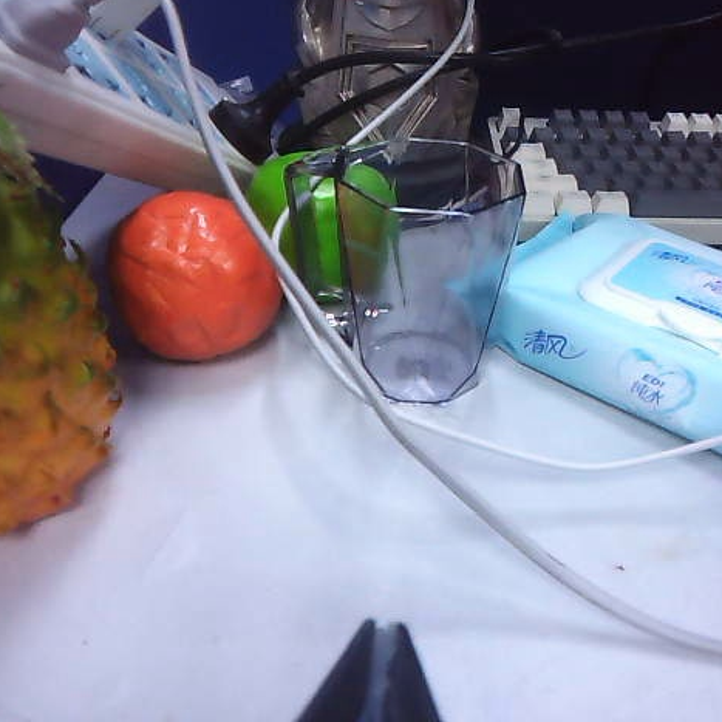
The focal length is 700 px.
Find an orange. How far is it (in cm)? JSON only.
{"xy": [195, 274], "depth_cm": 30.5}
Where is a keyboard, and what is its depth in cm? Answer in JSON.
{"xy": [718, 158], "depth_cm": 48.6}
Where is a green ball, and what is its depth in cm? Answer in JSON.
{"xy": [306, 211], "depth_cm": 32.9}
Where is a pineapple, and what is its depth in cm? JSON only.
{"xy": [14, 319], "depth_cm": 21.2}
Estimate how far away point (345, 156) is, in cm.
30.9
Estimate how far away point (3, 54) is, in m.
0.22
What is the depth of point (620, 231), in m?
0.39
